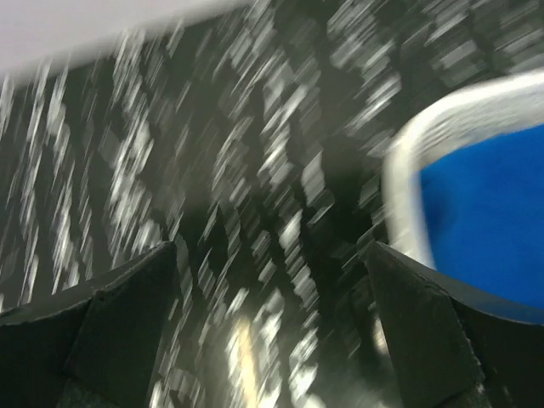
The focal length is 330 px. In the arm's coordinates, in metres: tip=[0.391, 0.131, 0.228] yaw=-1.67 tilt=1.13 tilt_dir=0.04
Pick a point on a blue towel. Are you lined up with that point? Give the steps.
Blue towel: at (482, 191)
Going straight down, the gripper lands at: (330, 273)
Offset right in the image ≈ 0.132 m
Offset up in the image ≈ 0.058 m
Image right, in the arm's axes = (cos(yaw), sin(yaw)) = (cos(-1.67), sin(-1.67)) = (-0.099, -0.995)
Image up, in the arm's axes = (-sin(yaw), cos(yaw)) = (0.995, -0.099)
Move = offset right × image right + offset up × image up = 0.132 × (-0.099, -0.995) + 0.058 × (0.995, -0.099) = (0.045, -0.137) m
New position = tip + move = (0.391, 0.131) + (0.045, -0.137) = (0.436, -0.006) m
Length of the move = √(0.045² + (-0.137)²) = 0.144 m
Lined up (within 0.02 m)? 0.144 ≥ 0.02, so no
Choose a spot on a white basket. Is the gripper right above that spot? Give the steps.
White basket: at (486, 110)
Going straight down, the gripper lands at: (330, 273)
Offset right in the image ≈ 0.144 m
Offset up in the image ≈ 0.127 m
Image right, in the arm's axes = (cos(yaw), sin(yaw)) = (cos(-1.67), sin(-1.67)) = (-0.099, -0.995)
Image up, in the arm's axes = (-sin(yaw), cos(yaw)) = (0.995, -0.099)
Move = offset right × image right + offset up × image up = 0.144 × (-0.099, -0.995) + 0.127 × (0.995, -0.099) = (0.112, -0.156) m
New position = tip + move = (0.391, 0.131) + (0.112, -0.156) = (0.503, -0.025) m
Length of the move = √(0.112² + (-0.156)²) = 0.192 m
Lined up (within 0.02 m)? 0.192 ≥ 0.02, so no
